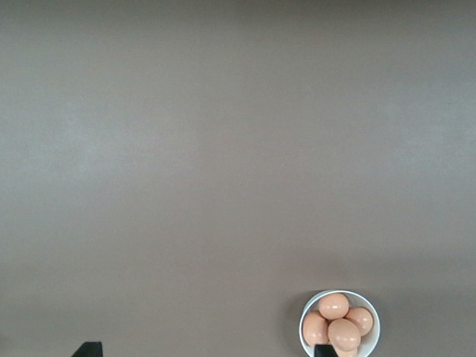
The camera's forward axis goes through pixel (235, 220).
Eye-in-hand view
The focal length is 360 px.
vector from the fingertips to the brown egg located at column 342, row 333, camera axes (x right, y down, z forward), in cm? (16.1, 9.7, 33.6)
